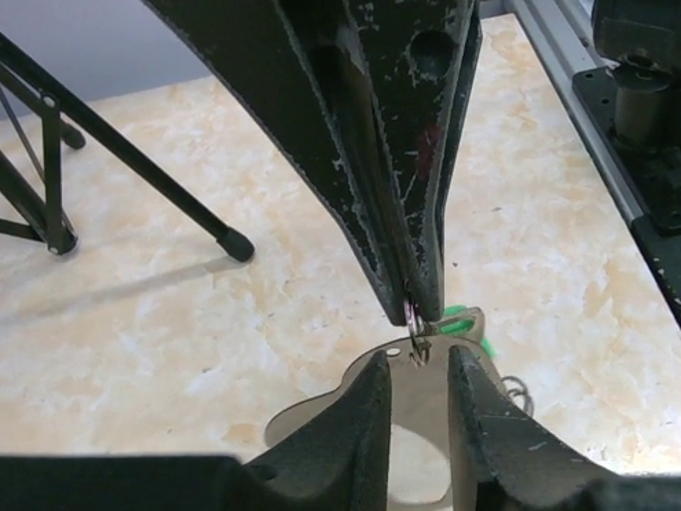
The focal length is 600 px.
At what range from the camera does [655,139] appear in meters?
0.41

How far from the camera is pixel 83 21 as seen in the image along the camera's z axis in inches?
26.95

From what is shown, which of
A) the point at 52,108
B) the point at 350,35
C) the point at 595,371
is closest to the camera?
the point at 350,35

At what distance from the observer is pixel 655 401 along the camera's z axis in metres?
0.31

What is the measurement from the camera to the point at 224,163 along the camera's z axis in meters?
0.56

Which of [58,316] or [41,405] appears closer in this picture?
[41,405]

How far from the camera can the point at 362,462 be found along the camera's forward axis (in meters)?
0.08

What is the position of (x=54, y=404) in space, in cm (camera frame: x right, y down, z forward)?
(-18.9, 10.0, 42.0)

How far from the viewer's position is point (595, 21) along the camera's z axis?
14.53 inches

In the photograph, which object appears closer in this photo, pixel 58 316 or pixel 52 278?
pixel 58 316

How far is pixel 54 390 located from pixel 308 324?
17.8cm

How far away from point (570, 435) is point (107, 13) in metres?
0.63

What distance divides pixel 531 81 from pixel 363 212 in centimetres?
47.0

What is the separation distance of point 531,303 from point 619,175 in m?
0.14

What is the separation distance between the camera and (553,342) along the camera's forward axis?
0.35 meters

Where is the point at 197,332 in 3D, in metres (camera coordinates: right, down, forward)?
(-0.099, 0.054, 0.432)

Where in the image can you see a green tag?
(467, 324)

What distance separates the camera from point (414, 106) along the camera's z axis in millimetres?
105
